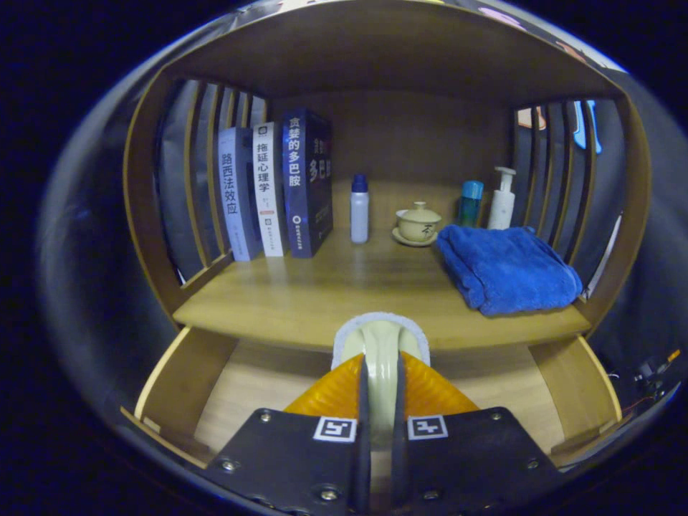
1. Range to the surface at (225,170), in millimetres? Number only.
308
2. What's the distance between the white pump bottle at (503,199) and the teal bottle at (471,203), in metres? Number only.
0.070
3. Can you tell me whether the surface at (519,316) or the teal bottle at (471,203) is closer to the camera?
surface at (519,316)
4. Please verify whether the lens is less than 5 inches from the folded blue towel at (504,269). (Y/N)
N
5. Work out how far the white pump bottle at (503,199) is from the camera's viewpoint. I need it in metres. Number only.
0.357
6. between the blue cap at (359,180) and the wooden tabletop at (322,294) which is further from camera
blue cap
